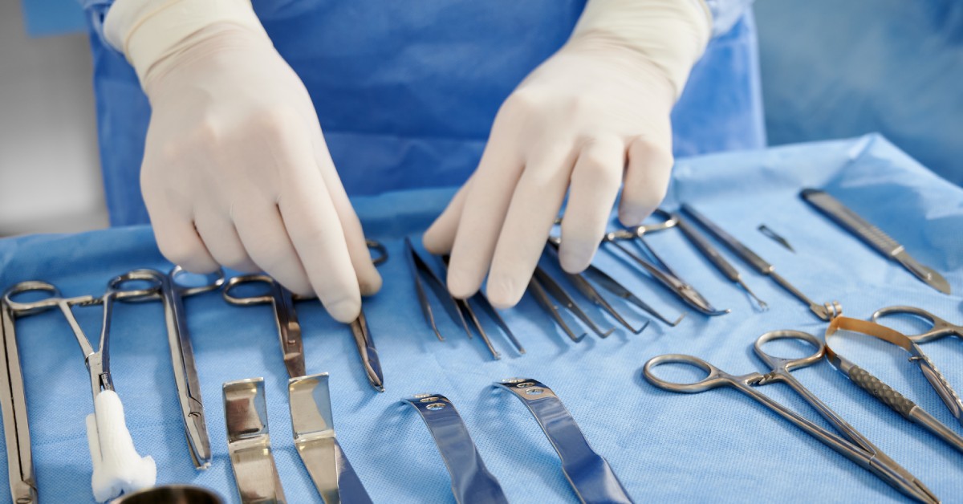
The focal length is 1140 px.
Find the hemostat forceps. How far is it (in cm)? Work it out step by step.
Position in the image: (660, 264)
Edge pixels: (630, 229), (711, 315)
Size in pixels = sqrt((711 - 630)**2 + (315 - 229)**2) = 118 px
True size ~ 8.0 cm
Distance from the camera = focal length * true size / size in pixels = 1140 * 8.0 / 118 = 77.3 cm
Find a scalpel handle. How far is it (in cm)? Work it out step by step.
Position in the image: (851, 221)
Edge pixels: (803, 189), (899, 253)
Size in pixels = sqrt((899 - 803)**2 + (253 - 189)**2) = 115 px
True size ~ 8.4 cm
Distance from the camera = focal length * true size / size in pixels = 1140 * 8.4 / 115 = 83.3 cm
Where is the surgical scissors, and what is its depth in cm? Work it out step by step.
Position in the image: (179, 349)
Edge pixels: (164, 274), (204, 469)
Size in pixels = sqrt((204 - 164)**2 + (469 - 274)**2) = 199 px
True size ~ 11.6 cm
Distance from the camera = focal length * true size / size in pixels = 1140 * 11.6 / 199 = 66.5 cm
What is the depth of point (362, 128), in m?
0.90
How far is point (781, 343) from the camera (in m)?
0.71
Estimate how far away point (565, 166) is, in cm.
72.7
